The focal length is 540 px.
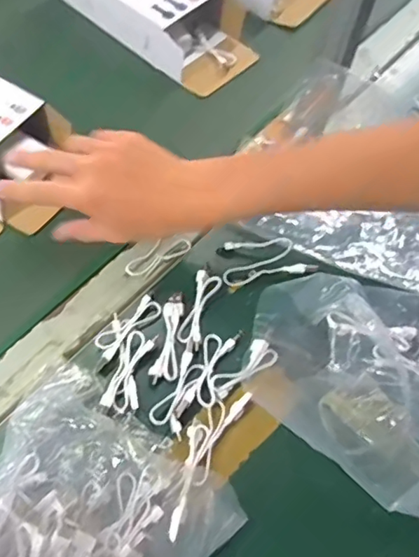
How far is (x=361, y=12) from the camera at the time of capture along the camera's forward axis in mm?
480

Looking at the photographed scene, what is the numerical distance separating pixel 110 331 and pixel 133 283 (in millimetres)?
54

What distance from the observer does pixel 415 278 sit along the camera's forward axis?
0.49 meters

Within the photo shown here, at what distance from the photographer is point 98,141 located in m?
0.42

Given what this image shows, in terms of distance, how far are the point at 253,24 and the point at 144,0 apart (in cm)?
13.8

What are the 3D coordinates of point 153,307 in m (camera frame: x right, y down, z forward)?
(-0.050, 0.025, 0.458)

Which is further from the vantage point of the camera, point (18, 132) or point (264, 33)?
point (264, 33)

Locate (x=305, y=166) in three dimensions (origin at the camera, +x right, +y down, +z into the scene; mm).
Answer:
(65, -80, 401)

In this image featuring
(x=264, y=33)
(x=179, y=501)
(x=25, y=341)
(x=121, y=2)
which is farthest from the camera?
(x=264, y=33)

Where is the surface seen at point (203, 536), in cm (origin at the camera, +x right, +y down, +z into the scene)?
(-0.6, 17.8, 37.5)

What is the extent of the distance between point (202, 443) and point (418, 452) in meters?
0.14

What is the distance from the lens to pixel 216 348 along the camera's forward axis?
0.45m

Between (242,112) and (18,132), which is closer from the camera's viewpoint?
(18,132)

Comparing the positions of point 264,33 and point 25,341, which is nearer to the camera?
point 25,341

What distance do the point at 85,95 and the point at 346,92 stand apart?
38.7cm

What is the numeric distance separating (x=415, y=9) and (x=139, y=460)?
0.60 m

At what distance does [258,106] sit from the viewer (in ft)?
2.36

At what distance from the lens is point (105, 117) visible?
0.78 metres

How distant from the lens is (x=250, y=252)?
506mm

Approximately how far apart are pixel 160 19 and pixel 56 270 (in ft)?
0.98

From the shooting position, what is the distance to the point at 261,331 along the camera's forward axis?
1.453 feet

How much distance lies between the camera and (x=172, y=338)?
44.3cm

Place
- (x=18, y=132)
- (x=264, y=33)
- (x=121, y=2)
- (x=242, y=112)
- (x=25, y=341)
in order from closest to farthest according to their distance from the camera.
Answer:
(x=25, y=341) < (x=18, y=132) < (x=121, y=2) < (x=264, y=33) < (x=242, y=112)
